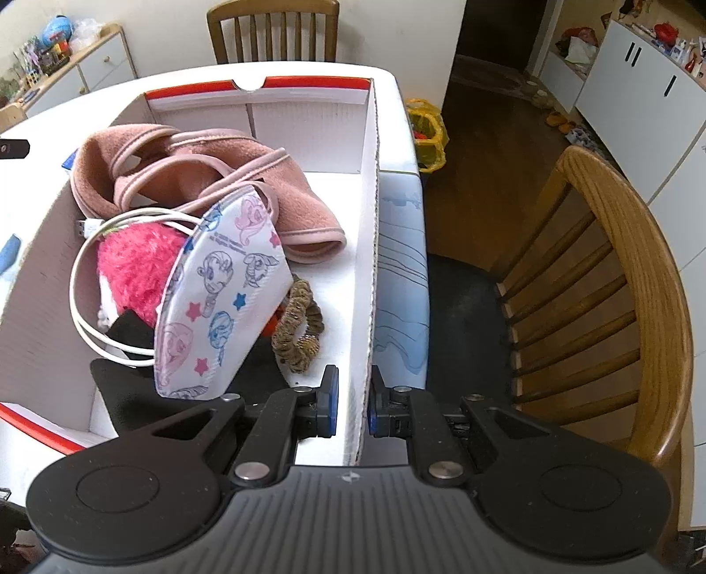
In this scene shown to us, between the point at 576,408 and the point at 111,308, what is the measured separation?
0.552 metres

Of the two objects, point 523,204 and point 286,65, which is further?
point 523,204

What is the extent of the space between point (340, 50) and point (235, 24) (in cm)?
38.8

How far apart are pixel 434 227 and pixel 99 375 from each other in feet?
3.955

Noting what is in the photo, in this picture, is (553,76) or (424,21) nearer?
(424,21)

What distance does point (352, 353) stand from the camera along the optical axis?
0.210 m

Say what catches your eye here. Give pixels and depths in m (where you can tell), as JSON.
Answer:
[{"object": "pink fluffy toy", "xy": [133, 261], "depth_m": 0.149}, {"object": "printed face mask", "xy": [225, 292], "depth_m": 0.150}, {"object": "pink garment", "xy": [177, 168], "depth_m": 0.176}, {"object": "brown scrunchie", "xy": [300, 331]}, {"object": "white cable", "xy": [73, 286]}]

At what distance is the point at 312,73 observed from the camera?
408 mm

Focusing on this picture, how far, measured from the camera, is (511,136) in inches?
62.74

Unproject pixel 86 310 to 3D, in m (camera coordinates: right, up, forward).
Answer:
(-0.196, -0.009, 0.181)

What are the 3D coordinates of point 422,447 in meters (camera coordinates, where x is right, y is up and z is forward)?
(0.014, -0.030, 0.061)

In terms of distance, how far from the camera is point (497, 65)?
2.074m

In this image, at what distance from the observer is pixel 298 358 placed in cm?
18.9

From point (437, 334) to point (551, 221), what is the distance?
1.113 m

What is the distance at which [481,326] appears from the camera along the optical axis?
59.4 cm

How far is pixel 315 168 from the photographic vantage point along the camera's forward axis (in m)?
0.300

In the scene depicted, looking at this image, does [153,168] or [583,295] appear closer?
[153,168]

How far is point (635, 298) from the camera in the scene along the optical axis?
307mm
